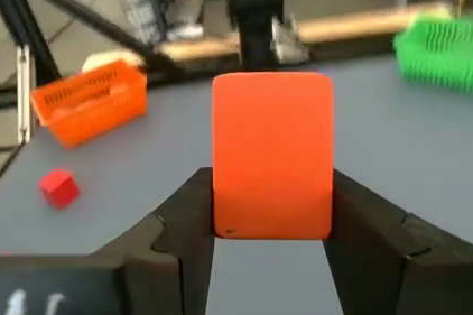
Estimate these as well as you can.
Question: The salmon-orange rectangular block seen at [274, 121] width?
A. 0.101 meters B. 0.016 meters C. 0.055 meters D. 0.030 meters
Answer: D.

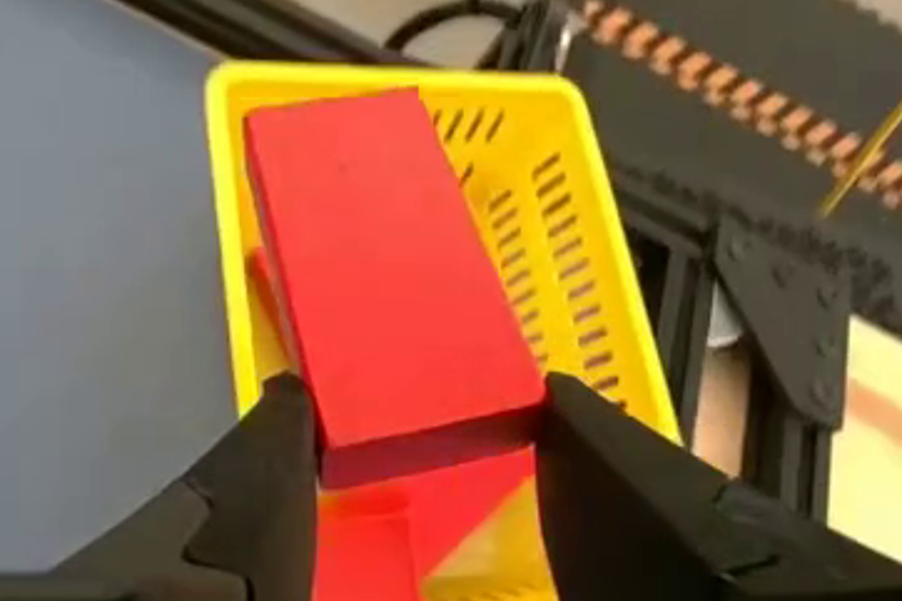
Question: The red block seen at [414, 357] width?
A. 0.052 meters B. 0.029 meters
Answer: B.

